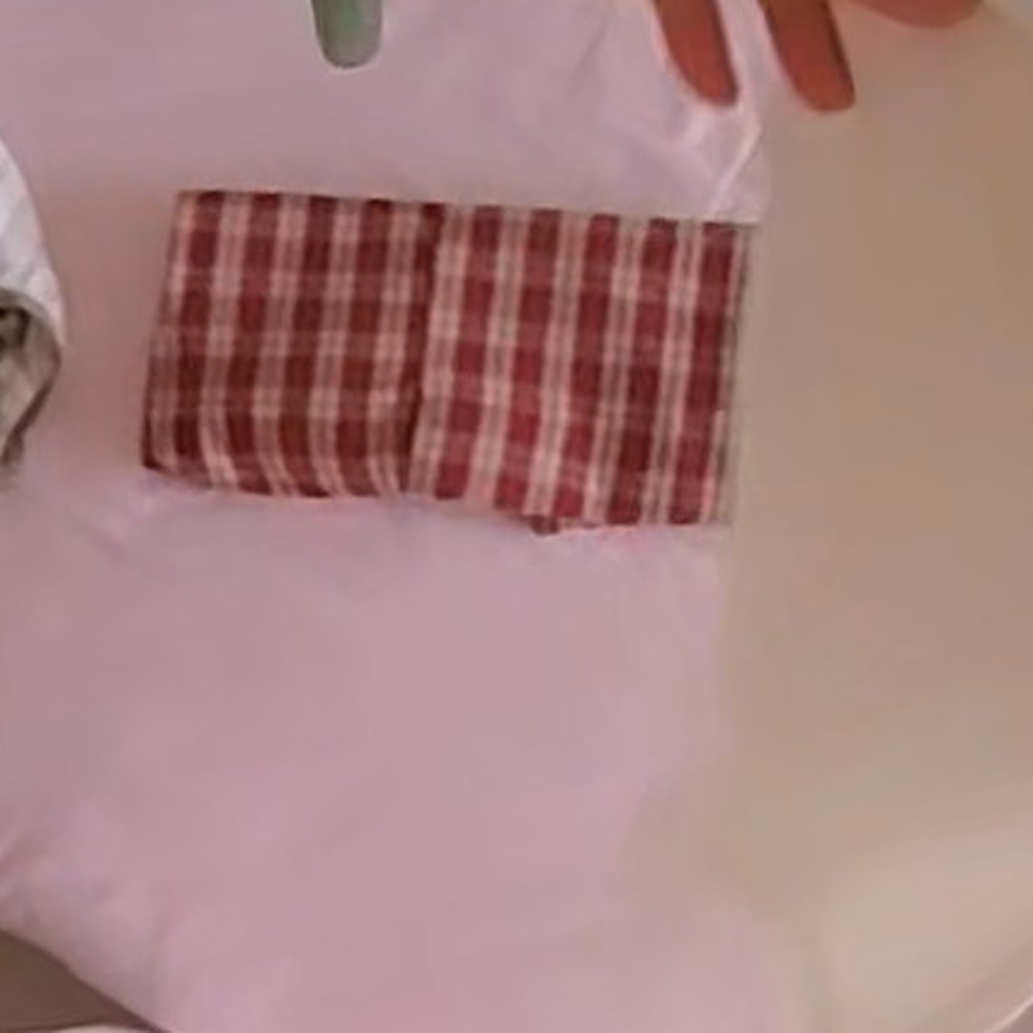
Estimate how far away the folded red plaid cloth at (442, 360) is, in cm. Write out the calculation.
Edge pixels: (153, 338), (730, 383)
Physical span ≈ 32.4 cm
Span in the image = √((730 − 153)² + (383 − 338)²) = 579 px
Focal length ≈ 1620 px
Depth = focal length × physical span ÷ span in the image = 1620 × 32.4 ÷ 579 = 90.7 cm
